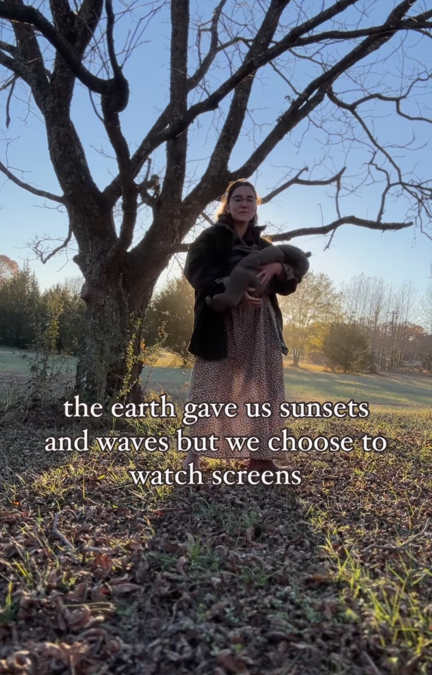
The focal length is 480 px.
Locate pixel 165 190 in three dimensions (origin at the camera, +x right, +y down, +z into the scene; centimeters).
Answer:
(-47, -137, 444)

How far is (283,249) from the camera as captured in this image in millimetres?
2877

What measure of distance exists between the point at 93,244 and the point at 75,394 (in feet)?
4.58

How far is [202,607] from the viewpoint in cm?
140

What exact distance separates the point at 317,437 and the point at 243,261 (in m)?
1.97

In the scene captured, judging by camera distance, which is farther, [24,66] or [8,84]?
[8,84]

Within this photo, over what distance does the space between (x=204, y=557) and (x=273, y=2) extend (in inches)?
170

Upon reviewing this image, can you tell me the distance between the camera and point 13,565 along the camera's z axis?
167cm

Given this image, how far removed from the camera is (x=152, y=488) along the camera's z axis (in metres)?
2.53

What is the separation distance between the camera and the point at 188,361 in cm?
549

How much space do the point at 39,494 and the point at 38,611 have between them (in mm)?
1120

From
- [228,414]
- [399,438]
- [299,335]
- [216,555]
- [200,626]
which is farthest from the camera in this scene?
[299,335]

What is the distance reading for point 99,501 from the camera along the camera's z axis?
2.37 metres

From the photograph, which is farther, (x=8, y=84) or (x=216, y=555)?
(x=8, y=84)

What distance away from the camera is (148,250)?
4.48m

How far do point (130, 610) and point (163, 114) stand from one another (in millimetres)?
5000

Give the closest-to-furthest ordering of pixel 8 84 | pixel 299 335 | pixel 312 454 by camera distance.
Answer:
pixel 312 454 → pixel 8 84 → pixel 299 335

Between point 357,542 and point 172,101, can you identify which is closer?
point 357,542

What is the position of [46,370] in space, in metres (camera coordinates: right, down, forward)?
(-1.63, 0.32, 4.57)

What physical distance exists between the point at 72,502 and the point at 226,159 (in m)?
3.42

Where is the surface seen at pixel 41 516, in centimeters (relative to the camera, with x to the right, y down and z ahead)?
(-79, 81, 216)

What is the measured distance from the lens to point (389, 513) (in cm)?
227

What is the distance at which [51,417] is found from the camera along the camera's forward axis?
4.20 metres
